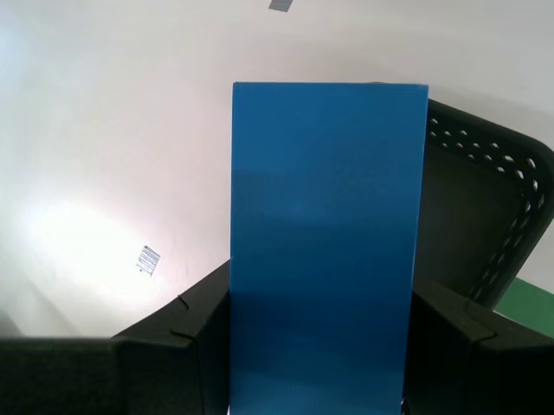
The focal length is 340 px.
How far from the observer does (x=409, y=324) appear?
3.02 inches

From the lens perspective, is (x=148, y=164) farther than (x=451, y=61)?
Yes

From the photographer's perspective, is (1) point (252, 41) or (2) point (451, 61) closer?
(2) point (451, 61)

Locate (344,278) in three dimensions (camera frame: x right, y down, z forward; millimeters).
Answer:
(13, 15, 73)

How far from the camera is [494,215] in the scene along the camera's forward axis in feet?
0.74

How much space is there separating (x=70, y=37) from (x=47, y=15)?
77 millimetres

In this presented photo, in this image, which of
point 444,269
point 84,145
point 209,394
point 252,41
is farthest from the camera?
point 84,145

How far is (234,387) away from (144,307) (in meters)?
0.29

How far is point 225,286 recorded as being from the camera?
8.0 cm

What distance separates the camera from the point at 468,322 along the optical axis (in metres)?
0.06

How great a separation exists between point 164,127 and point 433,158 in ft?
0.87

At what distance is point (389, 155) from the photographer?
0.07m

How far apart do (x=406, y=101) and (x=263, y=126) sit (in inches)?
1.17

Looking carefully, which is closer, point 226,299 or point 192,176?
point 226,299

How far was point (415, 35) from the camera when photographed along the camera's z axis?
0.26 metres

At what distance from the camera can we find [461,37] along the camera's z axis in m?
0.25

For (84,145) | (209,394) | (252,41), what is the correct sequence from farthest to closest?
(84,145), (252,41), (209,394)

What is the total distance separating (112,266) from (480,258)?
0.35m

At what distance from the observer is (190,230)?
32.5 cm

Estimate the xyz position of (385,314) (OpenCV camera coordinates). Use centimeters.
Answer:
(2.3, 2.3, 7.3)

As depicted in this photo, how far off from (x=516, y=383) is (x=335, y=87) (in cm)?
5.9

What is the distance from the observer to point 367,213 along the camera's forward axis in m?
0.07

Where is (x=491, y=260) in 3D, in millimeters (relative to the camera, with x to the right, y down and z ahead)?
(137, 34, 217)
